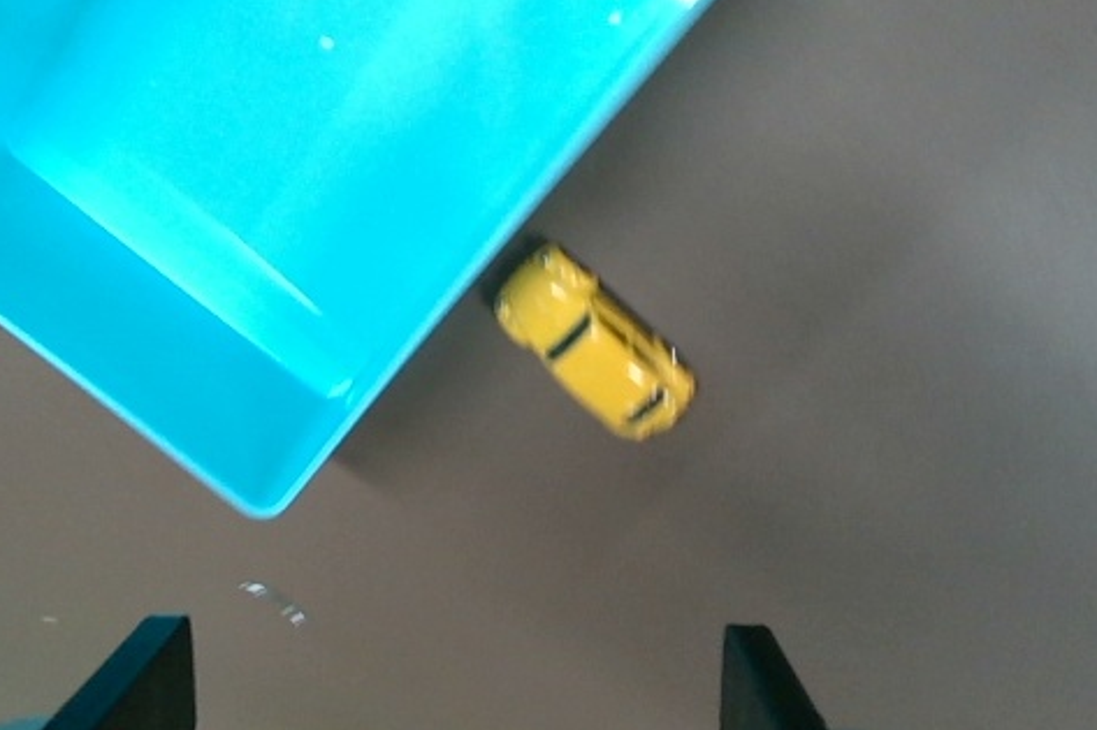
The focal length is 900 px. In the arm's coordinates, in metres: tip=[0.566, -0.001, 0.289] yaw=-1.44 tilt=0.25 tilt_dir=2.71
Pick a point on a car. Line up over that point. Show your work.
Car: pixel (599, 344)
Spot straight below the gripper: (572, 293)
Error right in the picture: about 0.013 m
Error up in the picture: about -0.022 m
Picture right, in the arm's axes = (cos(yaw), sin(yaw)) = (cos(-1.44), sin(-1.44)) = (0.130, -0.991)
Picture up, in the arm's axes = (-sin(yaw), cos(yaw)) = (0.991, 0.130)
Move = error right * picture right + error up * picture up = 0.013 * (0.130, -0.991) + (-0.022) * (0.991, 0.130) = (-0.020, -0.016) m
New position = tip + move = (0.566, -0.001) + (-0.020, -0.016) = (0.546, -0.017) m
Length of the move = sqrt((-0.020)^2 + (-0.016)^2) = 0.026 m
Already lined up (within 0.02 m)? 0.026 >= 0.02, so no
